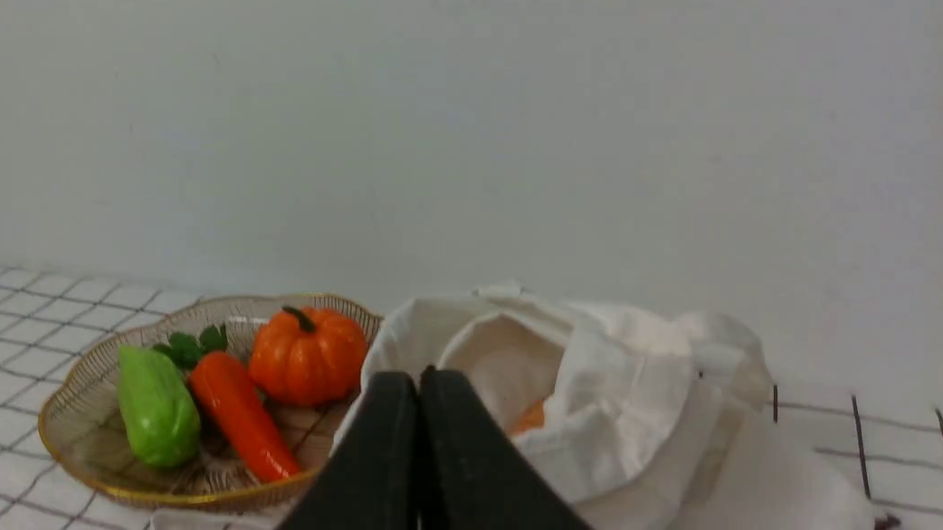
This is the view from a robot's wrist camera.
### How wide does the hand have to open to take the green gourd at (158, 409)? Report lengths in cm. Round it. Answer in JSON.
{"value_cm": 4}

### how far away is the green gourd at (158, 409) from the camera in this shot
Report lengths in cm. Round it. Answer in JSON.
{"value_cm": 51}

